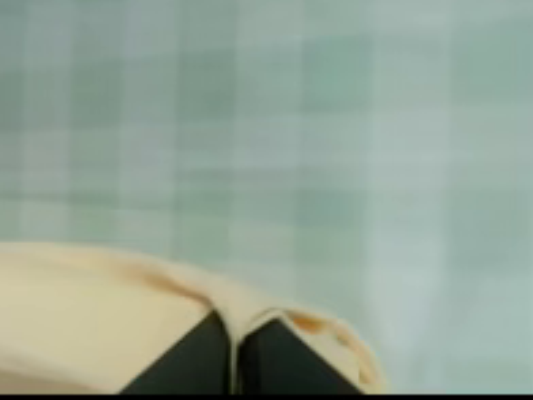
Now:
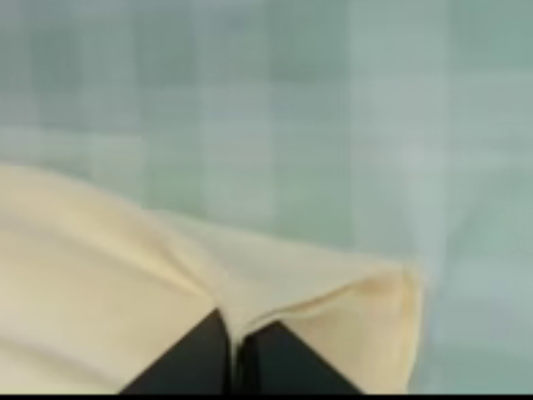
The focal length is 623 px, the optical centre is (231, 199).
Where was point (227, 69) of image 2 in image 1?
[259, 108]
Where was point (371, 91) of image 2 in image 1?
[384, 125]
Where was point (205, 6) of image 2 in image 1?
[244, 59]
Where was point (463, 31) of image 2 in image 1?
[458, 79]
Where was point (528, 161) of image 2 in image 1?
[511, 177]
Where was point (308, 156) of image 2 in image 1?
[328, 179]
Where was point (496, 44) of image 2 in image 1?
[483, 89]
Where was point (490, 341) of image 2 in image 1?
[484, 331]
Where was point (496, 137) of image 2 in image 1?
[485, 159]
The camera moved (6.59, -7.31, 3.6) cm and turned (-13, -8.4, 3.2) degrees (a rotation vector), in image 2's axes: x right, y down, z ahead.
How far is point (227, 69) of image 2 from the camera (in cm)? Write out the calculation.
Match in image 1: (259, 108)
Lens distortion: small
Corrected for the turn = (259, 108) rotated by (13, 8.4, -3.2) degrees = (347, -52)
Parallax in y = -52 - 69 = -121 px
Pixels from centre = -52 - 199 = -251 px
Depth = (focal length * move down - pixels from centre * move ahead) / parallax = (623 * (-7.31) - (-251) * 3.6) / (-121) = (-4554.13 - (-903.6)) / (-121) = -3650.53 / (-121) = 30.2 cm
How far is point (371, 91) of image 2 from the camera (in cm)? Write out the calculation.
Match in image 1: (384, 125)
Lens distortion: small
Corrected for the turn = (384, 125) rotated by (13, 8.4, -3.2) degrees = (489, -45)
Parallax in y = -45 - 91 = -136 px
Pixels from centre = -45 - 199 = -244 px
Depth = (focal length * move down - pixels from centre * move ahead) / parallax = (623 * (-7.31) - (-244) * 3.6) / (-136) = (-4554.13 - (-878.4)) / (-136) = -3675.73 / (-136) = 27.0 cm
